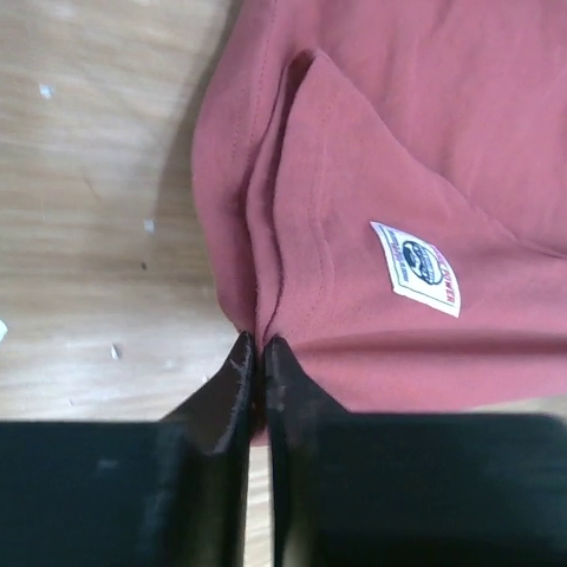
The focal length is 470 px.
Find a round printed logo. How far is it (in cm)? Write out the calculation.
Pixel: (422, 262)
Endpoints: (412, 241), (433, 283)
Size in the image = √((433 - 412)² + (283 - 241)²) = 47 px
Physical size ≈ 2.4 cm
Distance = focal length × physical size / size in the image = 470 × 2.4 / 47 = 24.0 cm
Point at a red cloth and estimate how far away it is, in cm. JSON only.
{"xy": [480, 126], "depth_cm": 25.8}
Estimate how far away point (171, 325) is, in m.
0.205
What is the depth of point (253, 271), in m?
0.184
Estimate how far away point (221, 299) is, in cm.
18.5
